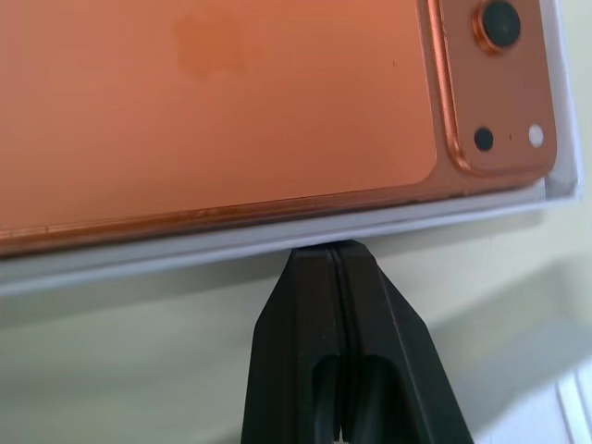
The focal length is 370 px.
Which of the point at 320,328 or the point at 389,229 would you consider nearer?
the point at 320,328

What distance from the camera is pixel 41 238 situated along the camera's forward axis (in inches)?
2.71

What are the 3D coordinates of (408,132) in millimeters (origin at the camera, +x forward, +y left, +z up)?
(96, -31, 23)

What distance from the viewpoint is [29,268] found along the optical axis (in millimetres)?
69

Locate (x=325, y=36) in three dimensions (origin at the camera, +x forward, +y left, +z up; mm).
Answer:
(88, -8, 45)

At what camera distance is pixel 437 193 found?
9.9 centimetres

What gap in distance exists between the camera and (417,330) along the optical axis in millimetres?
64

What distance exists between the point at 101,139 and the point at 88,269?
2.6cm

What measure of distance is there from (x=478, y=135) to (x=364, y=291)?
65 millimetres

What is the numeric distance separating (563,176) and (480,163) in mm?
44

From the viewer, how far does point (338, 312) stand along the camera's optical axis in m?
0.066

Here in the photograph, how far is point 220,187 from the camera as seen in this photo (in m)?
0.078

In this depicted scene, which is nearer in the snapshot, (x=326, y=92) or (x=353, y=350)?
(x=353, y=350)

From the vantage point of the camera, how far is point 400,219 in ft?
0.311

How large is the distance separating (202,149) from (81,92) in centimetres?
2.6

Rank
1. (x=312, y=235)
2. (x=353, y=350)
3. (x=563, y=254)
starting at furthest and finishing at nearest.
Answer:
(x=563, y=254)
(x=312, y=235)
(x=353, y=350)

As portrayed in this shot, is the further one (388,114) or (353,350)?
(388,114)

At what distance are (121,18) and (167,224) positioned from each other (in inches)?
1.72

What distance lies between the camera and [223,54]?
80mm

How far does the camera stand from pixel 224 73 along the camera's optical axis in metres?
0.080

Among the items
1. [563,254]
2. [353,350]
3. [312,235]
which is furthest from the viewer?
[563,254]

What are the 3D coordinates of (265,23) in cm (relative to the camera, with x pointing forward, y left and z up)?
(8.3, 0.6, 4.5)

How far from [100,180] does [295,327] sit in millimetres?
48
